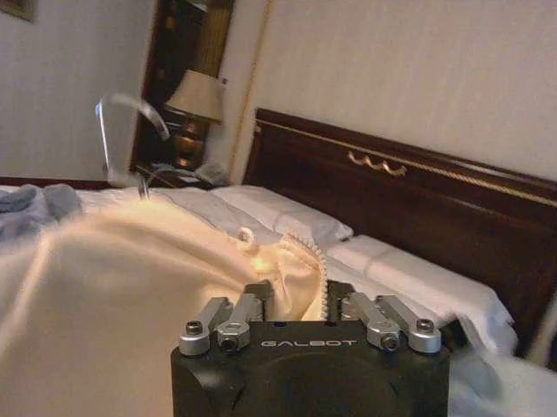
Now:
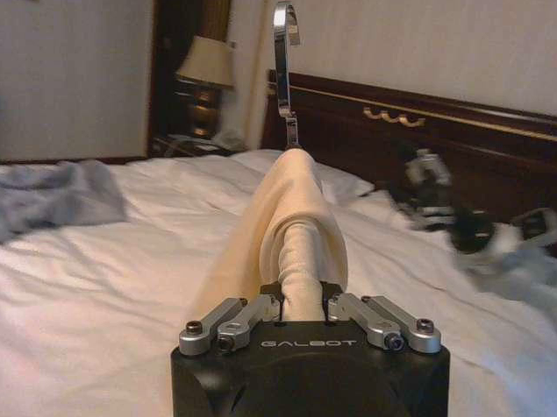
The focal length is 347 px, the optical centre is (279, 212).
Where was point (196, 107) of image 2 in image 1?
[182, 138]
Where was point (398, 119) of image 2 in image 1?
[381, 166]
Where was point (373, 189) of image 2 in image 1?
[352, 234]
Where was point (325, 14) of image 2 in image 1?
[315, 60]
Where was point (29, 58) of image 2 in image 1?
[17, 76]
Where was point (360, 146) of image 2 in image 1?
[341, 190]
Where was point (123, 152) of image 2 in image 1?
[102, 177]
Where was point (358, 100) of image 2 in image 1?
[342, 144]
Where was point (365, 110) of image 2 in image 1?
[349, 155]
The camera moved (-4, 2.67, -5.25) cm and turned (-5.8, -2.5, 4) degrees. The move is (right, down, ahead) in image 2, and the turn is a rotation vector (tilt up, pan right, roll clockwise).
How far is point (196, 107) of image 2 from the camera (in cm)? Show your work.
In image 1: (182, 138)
Lens distortion: small
Without the rotation = (182, 138) rotated by (5.8, 2.5, -4) degrees = (190, 108)
Parallax in x = 190 - 196 = -6 px, too small to triangulate
Depth ~ 265.6 cm
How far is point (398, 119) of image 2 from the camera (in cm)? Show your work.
In image 1: (381, 166)
Lens distortion: small
Without the rotation = (381, 166) rotated by (5.8, 2.5, -4) degrees = (395, 121)
Parallax in x = 395 - 398 = -3 px, too small to triangulate
Depth ~ 190.4 cm
